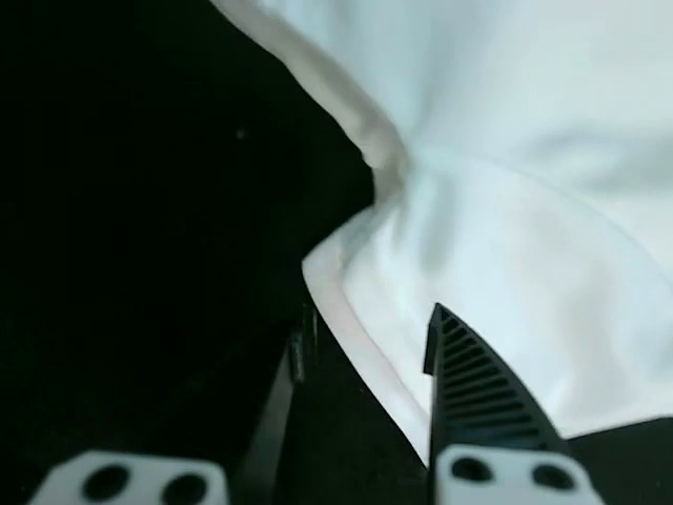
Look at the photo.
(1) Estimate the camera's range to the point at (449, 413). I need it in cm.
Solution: approx. 9.0 centimetres
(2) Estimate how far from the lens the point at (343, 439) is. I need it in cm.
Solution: approx. 18.3 centimetres
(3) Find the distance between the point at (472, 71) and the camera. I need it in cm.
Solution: approx. 13.3 centimetres
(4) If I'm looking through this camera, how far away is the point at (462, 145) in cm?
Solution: approx. 14.0 centimetres
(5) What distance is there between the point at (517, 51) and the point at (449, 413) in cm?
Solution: approx. 9.9 centimetres
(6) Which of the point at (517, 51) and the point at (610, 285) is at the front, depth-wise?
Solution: the point at (517, 51)
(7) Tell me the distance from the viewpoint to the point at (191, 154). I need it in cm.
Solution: approx. 14.1 centimetres
